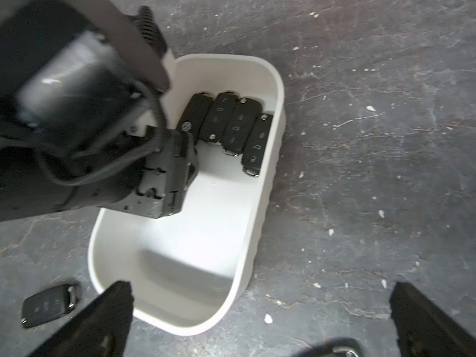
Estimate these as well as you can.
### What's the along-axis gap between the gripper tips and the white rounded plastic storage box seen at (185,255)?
about 5.8in

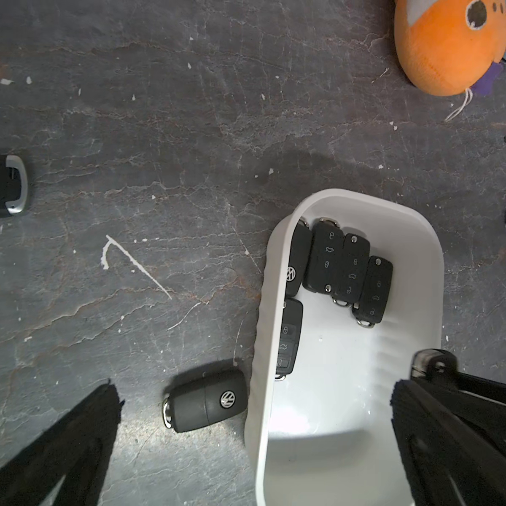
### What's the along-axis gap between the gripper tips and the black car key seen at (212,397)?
about 3.5in

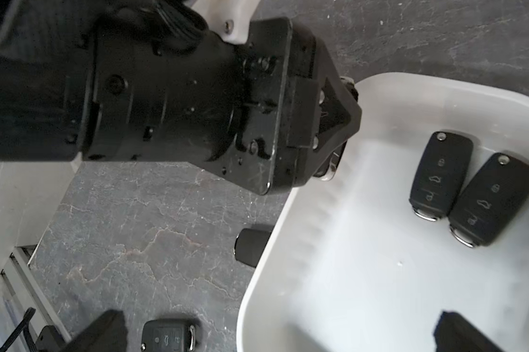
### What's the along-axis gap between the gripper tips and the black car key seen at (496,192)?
about 5.0in

